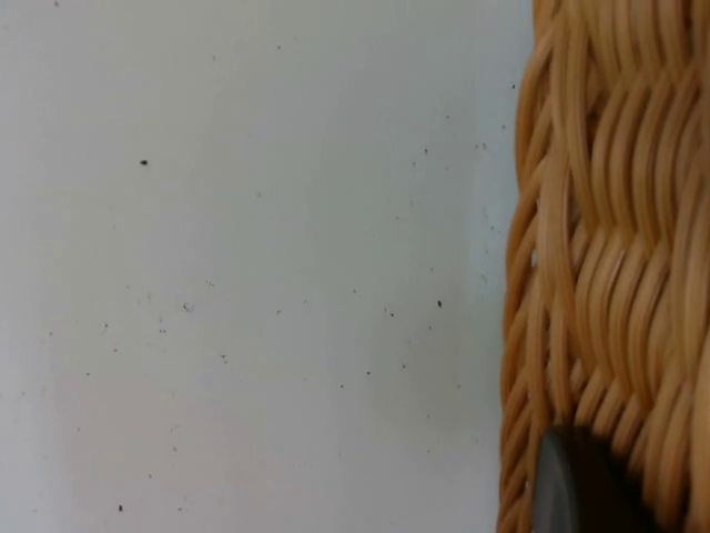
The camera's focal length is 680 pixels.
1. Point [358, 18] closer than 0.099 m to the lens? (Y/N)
N.
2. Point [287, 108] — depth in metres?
0.206 m.
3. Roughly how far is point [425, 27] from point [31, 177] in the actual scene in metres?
0.126 m.
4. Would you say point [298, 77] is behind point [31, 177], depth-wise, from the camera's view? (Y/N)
Y.
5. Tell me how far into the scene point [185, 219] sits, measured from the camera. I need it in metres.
0.199 m.
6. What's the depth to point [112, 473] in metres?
0.203 m.
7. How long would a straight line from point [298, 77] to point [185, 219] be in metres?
0.055 m.
